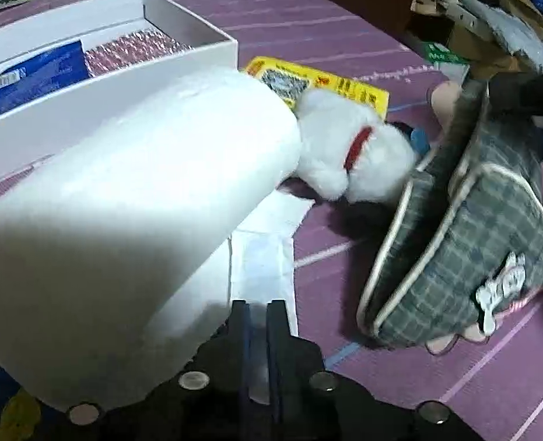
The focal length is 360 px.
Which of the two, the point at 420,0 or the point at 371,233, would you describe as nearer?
the point at 371,233

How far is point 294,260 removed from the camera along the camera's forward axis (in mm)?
161

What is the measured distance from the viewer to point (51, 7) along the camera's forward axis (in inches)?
14.37

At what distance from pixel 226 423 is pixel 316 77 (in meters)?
0.226

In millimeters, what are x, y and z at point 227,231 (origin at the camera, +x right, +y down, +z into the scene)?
(-17, 4, 141)

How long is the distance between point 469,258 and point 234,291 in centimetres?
9.2

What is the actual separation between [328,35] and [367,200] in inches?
9.96

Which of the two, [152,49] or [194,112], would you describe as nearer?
[194,112]

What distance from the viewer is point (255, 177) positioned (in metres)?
0.140

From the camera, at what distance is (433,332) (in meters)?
0.127

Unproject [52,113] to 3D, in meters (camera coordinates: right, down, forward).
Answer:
(-0.121, -0.060, 0.165)

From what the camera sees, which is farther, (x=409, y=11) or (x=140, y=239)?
(x=409, y=11)

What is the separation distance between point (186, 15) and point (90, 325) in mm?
256

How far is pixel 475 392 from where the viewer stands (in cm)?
12.8

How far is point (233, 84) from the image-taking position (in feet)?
0.456

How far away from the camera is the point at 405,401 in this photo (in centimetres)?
12.5

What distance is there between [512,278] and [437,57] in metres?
1.051

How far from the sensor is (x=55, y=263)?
8.6cm

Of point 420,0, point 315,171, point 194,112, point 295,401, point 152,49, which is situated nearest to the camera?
point 295,401

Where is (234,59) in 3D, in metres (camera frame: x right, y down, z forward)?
(-0.024, -0.107, 0.219)

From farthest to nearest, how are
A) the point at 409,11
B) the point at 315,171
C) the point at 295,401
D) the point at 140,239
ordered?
the point at 409,11
the point at 315,171
the point at 140,239
the point at 295,401

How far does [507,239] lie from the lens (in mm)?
114

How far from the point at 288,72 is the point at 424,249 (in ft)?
0.531
